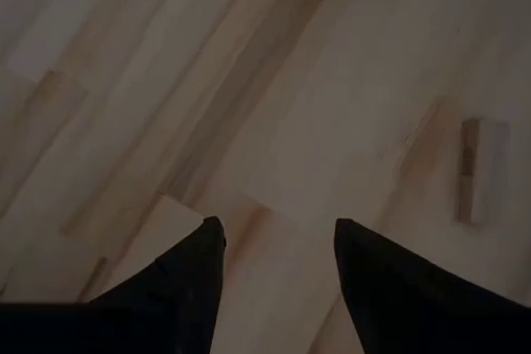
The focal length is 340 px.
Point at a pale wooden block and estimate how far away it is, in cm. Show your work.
Pixel: (484, 131)
Endpoints: (479, 223), (486, 119)
Apparent span = √((486 - 479)² + (223 - 119)²) = 104 px
True span ≈ 7.4 cm
Depth = focal length · true span / apparent span = 340 · 7.4 / 104 = 24.2 cm
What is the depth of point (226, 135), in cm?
22.1
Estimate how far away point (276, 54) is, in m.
0.229
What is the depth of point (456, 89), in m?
0.253
